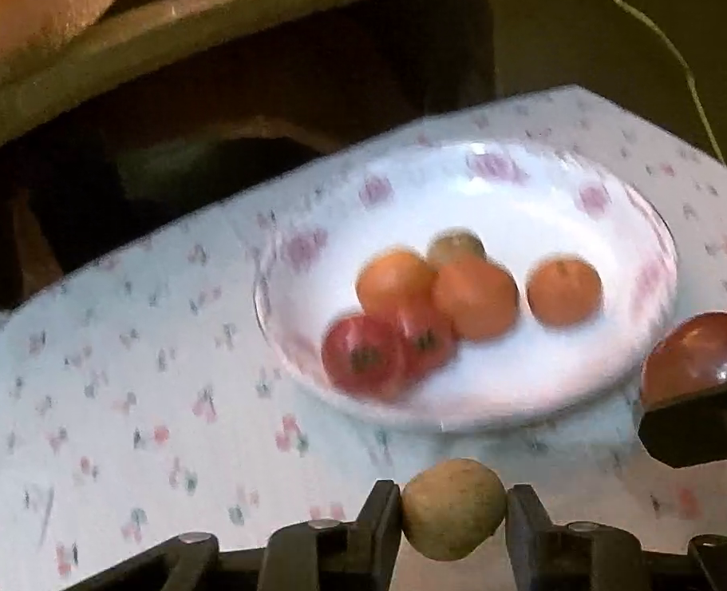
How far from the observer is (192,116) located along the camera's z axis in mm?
399

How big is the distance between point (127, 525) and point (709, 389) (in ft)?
0.70

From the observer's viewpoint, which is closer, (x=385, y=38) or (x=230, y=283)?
(x=230, y=283)

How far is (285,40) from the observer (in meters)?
0.45

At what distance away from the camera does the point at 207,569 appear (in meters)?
0.09

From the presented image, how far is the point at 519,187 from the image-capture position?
302 millimetres

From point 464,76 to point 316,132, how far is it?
0.12 m

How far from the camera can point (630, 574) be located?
0.248ft

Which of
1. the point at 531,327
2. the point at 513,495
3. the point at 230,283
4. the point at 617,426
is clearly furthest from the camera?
the point at 230,283

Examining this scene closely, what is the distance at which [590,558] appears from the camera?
0.09m

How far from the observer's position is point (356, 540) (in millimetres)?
107

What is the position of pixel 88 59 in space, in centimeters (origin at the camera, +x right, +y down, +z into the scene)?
(-15.3, -12.9, 28.1)

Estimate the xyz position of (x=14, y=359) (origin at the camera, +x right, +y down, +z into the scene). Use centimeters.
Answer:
(-20.9, 3.2, 30.9)

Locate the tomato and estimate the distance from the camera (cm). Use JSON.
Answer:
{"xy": [707, 354], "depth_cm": 13.4}

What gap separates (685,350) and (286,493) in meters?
0.15

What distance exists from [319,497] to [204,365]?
0.10 m

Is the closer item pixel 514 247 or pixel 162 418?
pixel 162 418

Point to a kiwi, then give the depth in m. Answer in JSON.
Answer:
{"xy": [452, 508], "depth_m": 0.135}

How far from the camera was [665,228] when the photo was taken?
0.23m
